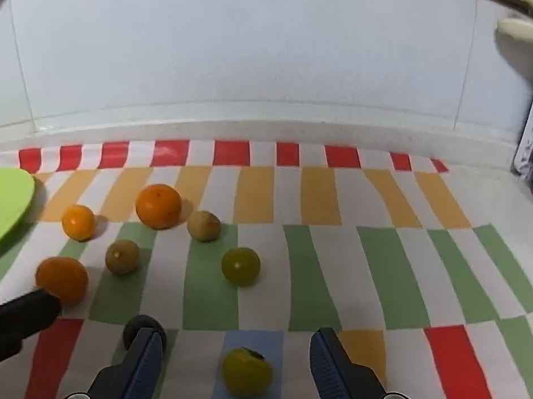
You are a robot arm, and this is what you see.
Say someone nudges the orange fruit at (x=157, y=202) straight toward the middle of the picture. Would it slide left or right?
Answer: right
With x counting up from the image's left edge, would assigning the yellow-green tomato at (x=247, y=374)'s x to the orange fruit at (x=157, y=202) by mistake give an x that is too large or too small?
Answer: too large
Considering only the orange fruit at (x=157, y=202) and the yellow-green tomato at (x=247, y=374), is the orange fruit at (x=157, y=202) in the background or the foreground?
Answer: the background
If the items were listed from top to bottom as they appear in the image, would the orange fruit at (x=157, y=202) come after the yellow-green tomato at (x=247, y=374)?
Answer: no
